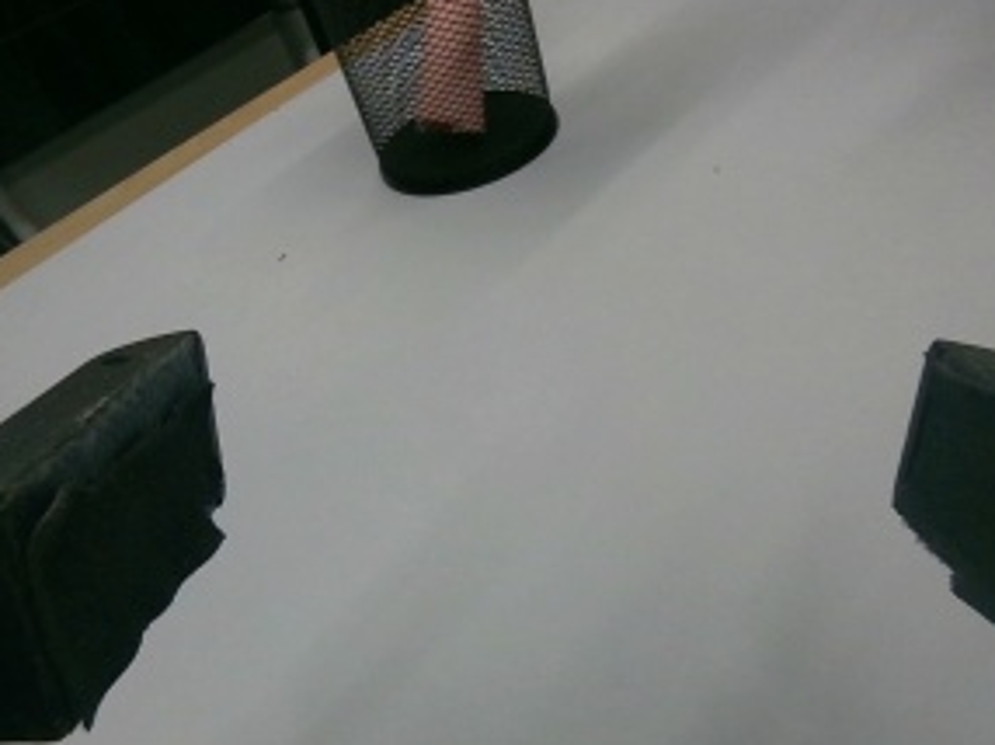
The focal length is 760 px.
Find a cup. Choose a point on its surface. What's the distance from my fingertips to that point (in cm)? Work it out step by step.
Where the fingertips would meet: pixel (571, 413), depth ≈ 11.2 cm
Cup: pixel (447, 78), depth ≈ 29.3 cm
Forward = object depth - fingertip depth = 29.3 - 11.2 = 18.1 cm
Right of the fingertips ≈ -3.2 cm
Down from the fingertips ≈ -12.7 cm
Distance = √(forward² + right² + down²) = √(18.1² + (-3.2)² + (-12.7)²) = 22.3 cm
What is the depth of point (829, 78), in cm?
30.5
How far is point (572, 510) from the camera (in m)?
0.188
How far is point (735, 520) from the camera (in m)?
0.174
